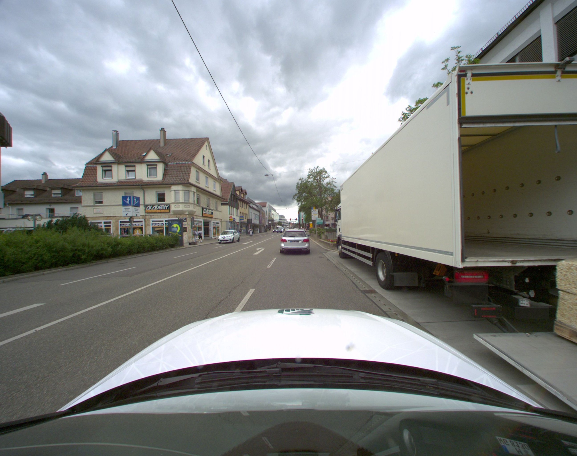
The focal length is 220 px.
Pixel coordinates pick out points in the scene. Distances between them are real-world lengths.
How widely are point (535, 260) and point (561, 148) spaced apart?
2499mm

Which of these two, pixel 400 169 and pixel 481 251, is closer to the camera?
pixel 481 251

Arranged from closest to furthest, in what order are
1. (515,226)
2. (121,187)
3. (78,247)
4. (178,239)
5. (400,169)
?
1. (400,169)
2. (515,226)
3. (78,247)
4. (178,239)
5. (121,187)

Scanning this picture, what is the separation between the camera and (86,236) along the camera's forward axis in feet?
36.6

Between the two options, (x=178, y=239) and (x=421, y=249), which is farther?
(x=178, y=239)

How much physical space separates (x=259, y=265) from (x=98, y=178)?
2981cm

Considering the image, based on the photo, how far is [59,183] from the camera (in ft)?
110

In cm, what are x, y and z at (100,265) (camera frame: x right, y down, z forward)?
(-913, 184, 1028)

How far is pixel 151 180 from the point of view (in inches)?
1045

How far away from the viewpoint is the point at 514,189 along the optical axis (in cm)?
454

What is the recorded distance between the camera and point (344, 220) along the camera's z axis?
9.25 m

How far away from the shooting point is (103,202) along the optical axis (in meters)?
26.5

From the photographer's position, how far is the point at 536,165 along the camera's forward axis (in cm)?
411

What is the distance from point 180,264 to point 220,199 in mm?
30129

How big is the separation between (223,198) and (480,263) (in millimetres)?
39241

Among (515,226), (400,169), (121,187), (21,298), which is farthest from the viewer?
(121,187)

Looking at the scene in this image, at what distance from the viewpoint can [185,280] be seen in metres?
6.35

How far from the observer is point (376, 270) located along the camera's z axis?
5.79m

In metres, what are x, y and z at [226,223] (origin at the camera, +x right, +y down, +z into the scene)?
(-13.06, -0.64, 42.76)

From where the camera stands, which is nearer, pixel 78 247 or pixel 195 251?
pixel 78 247

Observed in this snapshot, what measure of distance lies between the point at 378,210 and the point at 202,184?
30421 millimetres

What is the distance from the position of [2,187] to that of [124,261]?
29.9ft

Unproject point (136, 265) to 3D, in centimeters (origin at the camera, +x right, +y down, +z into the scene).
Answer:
(-710, 175, 984)
